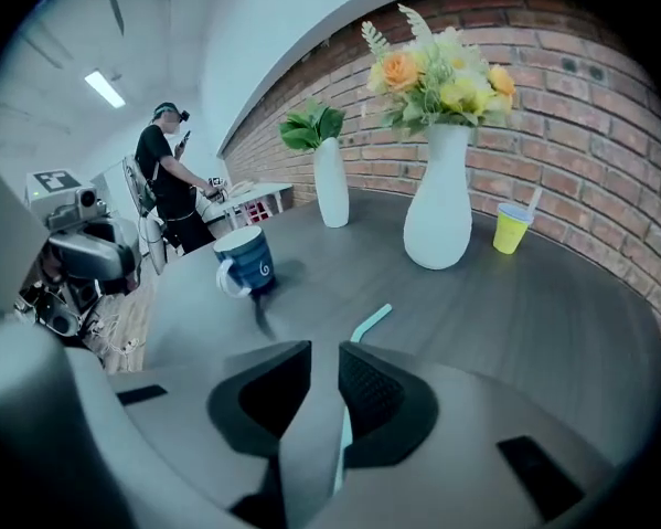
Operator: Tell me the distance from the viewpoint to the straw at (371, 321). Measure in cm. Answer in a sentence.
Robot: In camera coordinates, the straw at (371, 321) has a depth of 19.3 cm.
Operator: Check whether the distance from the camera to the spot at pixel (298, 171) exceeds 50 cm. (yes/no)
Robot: yes
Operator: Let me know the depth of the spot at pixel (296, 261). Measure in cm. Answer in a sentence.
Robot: The depth of the spot at pixel (296, 261) is 32.2 cm.
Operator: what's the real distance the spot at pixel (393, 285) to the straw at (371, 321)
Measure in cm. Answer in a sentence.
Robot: Taking depth into account, the spot at pixel (393, 285) and the straw at (371, 321) are 7.4 cm apart.
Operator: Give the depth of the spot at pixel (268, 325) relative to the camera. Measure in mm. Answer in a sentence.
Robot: Seen from the camera, the spot at pixel (268, 325) lies at a depth of 211 mm.
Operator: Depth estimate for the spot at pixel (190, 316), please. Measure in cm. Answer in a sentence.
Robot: The spot at pixel (190, 316) is at a depth of 23.1 cm.
